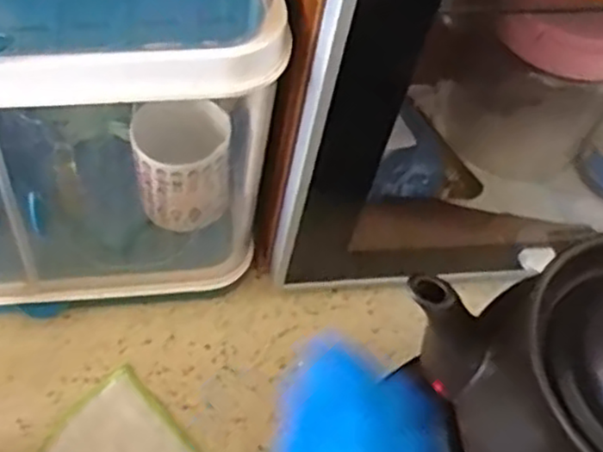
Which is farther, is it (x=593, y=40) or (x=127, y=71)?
(x=593, y=40)

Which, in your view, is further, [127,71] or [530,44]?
[530,44]

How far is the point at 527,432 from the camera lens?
1.644 ft

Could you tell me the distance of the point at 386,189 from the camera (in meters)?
0.64

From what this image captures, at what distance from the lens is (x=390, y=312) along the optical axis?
65.9 centimetres

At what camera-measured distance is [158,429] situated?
0.56m

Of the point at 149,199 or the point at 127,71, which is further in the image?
the point at 149,199

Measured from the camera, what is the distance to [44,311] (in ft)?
1.91

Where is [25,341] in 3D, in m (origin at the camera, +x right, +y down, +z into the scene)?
(-0.239, 0.098, 0.580)

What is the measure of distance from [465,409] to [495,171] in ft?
0.94

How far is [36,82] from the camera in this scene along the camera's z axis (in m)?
0.37

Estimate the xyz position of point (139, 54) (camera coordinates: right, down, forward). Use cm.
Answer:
(-9.4, -9.8, 37.8)

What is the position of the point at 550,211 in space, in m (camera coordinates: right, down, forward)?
(0.236, -0.019, 0.724)

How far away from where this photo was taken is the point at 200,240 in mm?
679

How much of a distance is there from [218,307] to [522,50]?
341mm

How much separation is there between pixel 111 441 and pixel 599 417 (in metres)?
0.34

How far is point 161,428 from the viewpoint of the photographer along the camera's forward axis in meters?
0.56

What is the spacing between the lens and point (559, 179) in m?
0.72

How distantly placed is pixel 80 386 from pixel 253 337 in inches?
6.02

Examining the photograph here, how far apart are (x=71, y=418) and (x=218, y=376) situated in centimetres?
12.4

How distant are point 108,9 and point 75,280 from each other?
26.1 cm
